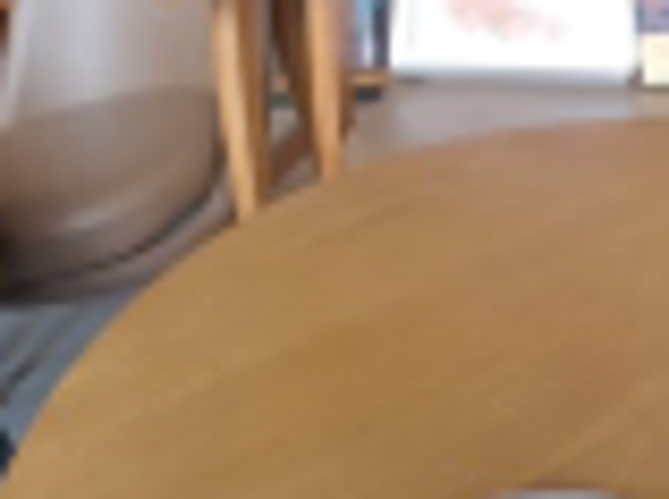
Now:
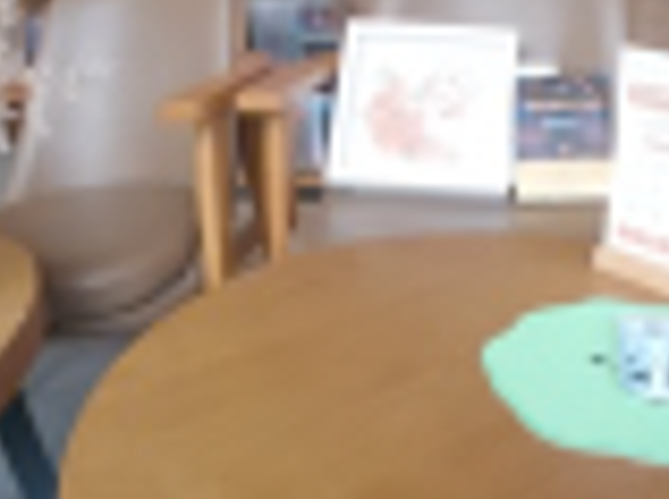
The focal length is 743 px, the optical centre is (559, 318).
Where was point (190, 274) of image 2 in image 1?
[215, 200]
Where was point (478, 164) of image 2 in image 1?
[589, 39]
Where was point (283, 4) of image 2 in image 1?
out of view
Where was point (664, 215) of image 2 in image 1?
out of view
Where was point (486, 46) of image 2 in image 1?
out of view
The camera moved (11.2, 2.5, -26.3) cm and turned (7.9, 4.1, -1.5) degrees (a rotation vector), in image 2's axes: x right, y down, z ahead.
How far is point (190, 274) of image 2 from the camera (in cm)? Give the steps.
Match in image 1: (215, 200)
Lens distortion: too large to triangulate
Depth ≈ 100.9 cm
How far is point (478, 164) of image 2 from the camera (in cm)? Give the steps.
Match in image 1: (589, 39)
Lens distortion: too large to triangulate
Depth ≈ 117.2 cm
